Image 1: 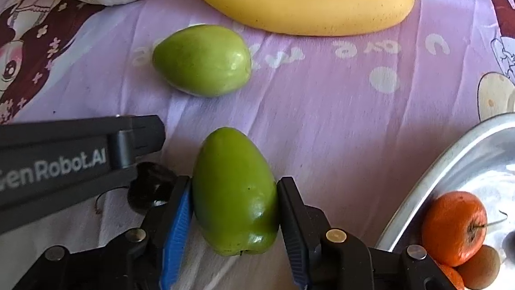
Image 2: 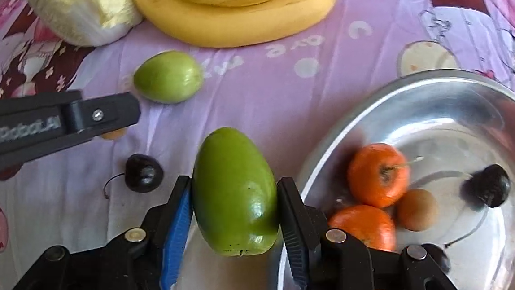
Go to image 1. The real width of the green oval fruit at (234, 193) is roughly 34 millimeters.
